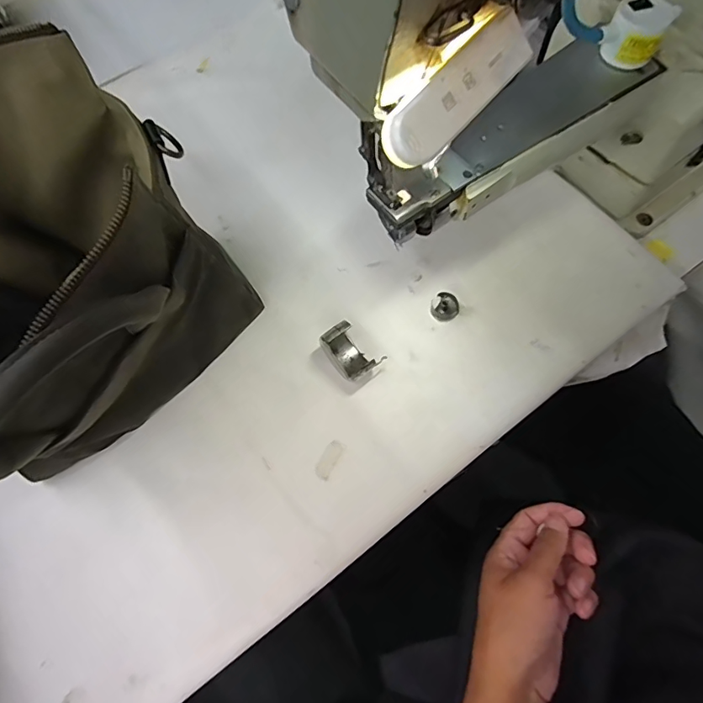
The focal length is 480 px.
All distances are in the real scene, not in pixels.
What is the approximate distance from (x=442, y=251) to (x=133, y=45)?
1.754ft

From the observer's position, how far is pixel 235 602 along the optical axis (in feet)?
1.12

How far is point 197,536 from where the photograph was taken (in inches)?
14.49

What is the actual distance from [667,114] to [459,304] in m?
0.21

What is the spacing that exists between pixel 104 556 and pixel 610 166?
0.54 metres

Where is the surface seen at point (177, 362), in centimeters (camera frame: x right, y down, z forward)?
(-13.8, 0.9, 38.1)

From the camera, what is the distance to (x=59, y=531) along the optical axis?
377 mm

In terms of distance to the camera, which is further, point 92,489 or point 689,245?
point 689,245

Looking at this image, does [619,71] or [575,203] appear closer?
[619,71]

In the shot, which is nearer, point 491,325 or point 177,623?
point 177,623

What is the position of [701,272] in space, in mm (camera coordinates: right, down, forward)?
(478, -108, 655)

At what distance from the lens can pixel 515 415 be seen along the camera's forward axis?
0.40m

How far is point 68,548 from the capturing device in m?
0.37

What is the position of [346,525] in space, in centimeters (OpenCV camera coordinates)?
(-0.4, 13.2, 36.6)

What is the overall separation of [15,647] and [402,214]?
412 millimetres

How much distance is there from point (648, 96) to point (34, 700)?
24.85 inches

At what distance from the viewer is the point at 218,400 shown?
405 mm

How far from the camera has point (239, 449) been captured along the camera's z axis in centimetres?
39.2

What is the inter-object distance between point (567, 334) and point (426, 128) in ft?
0.91

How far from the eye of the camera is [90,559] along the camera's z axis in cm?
36.9

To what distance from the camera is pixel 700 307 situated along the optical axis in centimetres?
68.0
